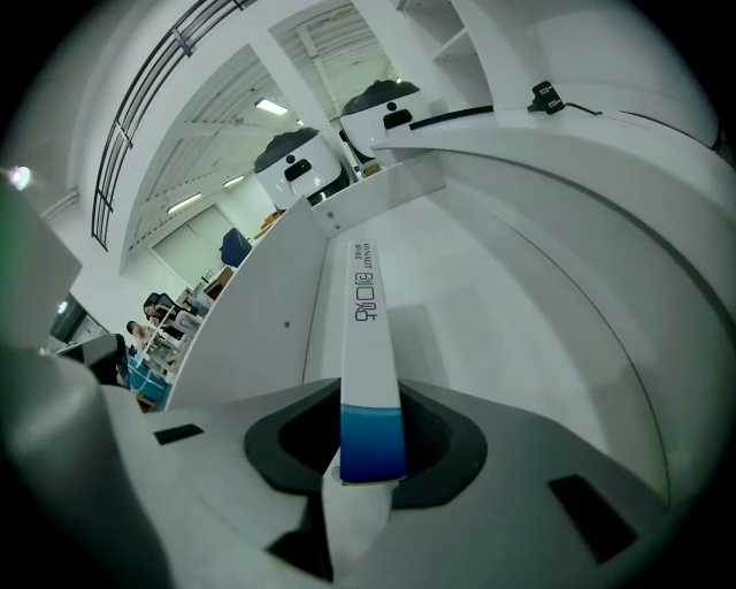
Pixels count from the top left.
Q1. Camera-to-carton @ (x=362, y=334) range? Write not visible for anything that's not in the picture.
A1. Maybe 0.099 m.

